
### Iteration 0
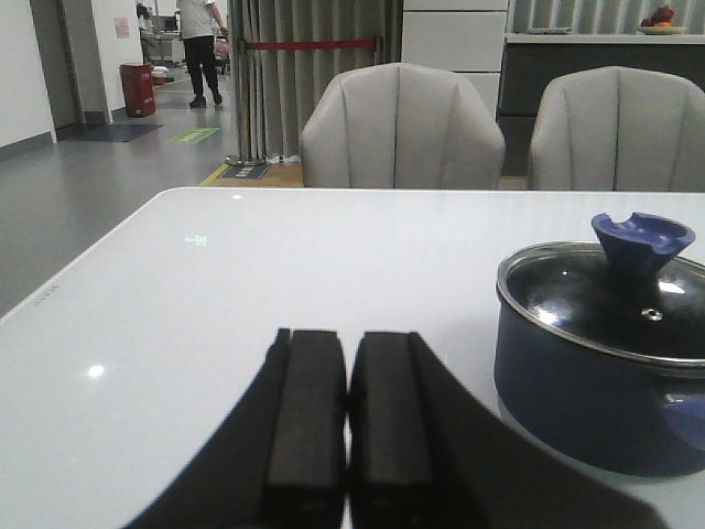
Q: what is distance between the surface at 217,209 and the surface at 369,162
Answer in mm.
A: Around 615 millimetres
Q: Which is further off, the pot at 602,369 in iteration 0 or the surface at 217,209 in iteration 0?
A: The surface at 217,209 in iteration 0

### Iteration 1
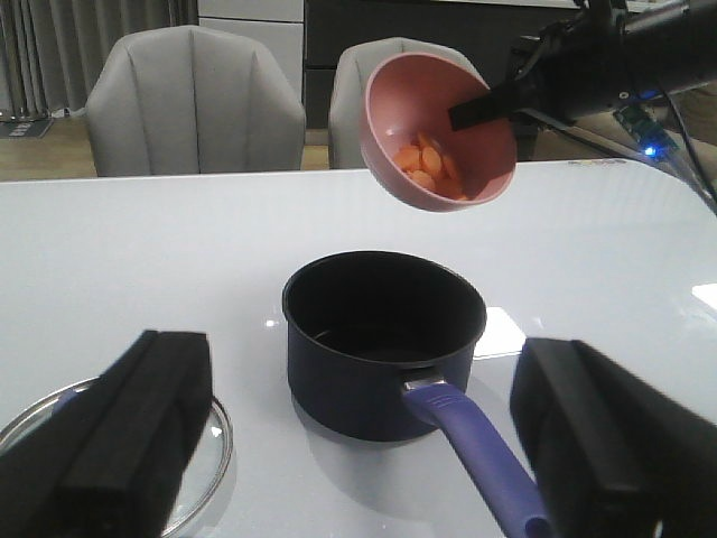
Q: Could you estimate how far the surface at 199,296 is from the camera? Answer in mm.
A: Around 597 millimetres
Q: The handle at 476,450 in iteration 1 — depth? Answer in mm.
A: Around 307 millimetres
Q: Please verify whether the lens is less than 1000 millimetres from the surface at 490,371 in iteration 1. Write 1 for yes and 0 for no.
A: 1
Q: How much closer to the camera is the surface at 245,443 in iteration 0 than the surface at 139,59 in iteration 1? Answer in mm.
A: 1172 millimetres
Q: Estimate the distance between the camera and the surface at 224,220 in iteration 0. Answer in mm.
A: Around 763 millimetres
